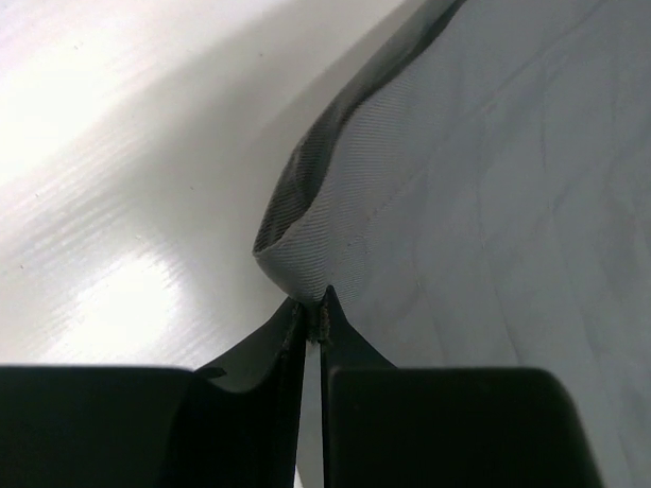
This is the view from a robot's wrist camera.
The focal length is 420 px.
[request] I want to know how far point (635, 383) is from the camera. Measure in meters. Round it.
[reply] 0.26 m
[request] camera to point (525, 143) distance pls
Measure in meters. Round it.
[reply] 0.23 m
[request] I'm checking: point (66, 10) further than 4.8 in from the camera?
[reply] yep
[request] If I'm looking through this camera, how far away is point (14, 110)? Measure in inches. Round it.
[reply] 7 in
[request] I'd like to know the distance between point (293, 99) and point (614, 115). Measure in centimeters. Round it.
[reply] 19 cm
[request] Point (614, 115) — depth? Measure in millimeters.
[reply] 238 mm
